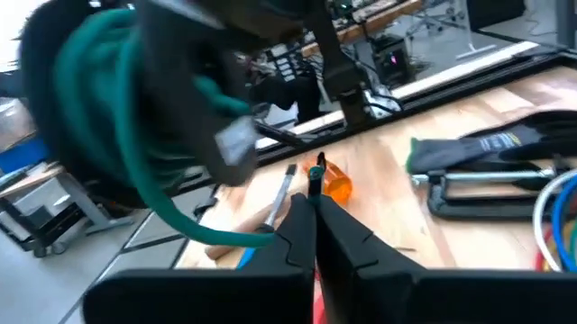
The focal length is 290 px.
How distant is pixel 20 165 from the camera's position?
280.1 centimetres

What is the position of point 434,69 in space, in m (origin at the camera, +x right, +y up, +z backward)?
(1.534, 0.944, -3.019)

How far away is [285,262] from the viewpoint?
59mm

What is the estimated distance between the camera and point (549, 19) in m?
2.855

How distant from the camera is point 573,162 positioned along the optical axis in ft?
1.098

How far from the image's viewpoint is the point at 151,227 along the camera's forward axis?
2706 mm

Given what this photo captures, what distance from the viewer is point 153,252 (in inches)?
90.70

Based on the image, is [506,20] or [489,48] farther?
[506,20]

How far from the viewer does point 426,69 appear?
310.5 centimetres

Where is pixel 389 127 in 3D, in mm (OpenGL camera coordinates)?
(215, 69, -607)

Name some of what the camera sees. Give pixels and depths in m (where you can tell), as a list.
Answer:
- cords (539, 217)
- orange block (335, 184): 0.453 m
- bar clamp (488, 180): 0.358 m

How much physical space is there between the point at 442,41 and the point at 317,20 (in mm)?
3988

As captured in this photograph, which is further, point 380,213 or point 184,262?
point 184,262

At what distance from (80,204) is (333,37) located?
3358 mm

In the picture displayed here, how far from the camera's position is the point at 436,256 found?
31.1 cm

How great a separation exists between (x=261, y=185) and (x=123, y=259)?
7.583 ft

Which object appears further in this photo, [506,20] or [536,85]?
[506,20]

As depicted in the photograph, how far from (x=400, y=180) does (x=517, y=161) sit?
0.145 metres
